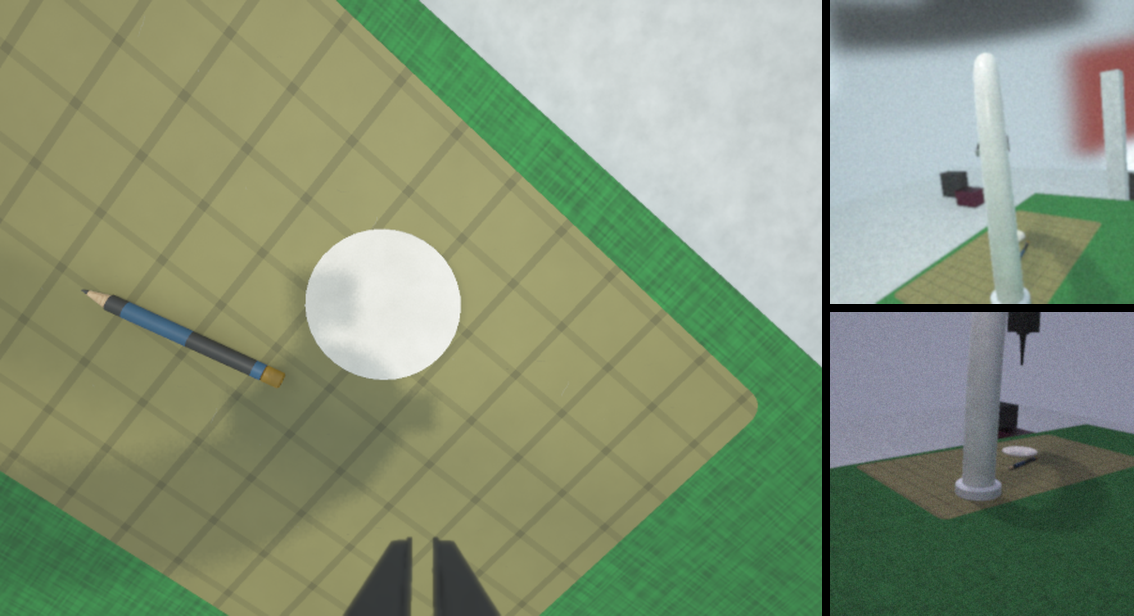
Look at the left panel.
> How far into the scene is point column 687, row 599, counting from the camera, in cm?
It's about 36.5 cm away.
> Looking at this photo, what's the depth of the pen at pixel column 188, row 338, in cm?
It's roughly 30.8 cm from the lens.
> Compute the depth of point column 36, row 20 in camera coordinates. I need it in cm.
It's about 27.6 cm away.
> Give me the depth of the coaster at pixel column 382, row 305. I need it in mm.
Looks like 308 mm.
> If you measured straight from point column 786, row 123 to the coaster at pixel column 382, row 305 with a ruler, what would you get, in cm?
approx 110.9 cm
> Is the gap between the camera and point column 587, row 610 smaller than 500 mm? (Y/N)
Y
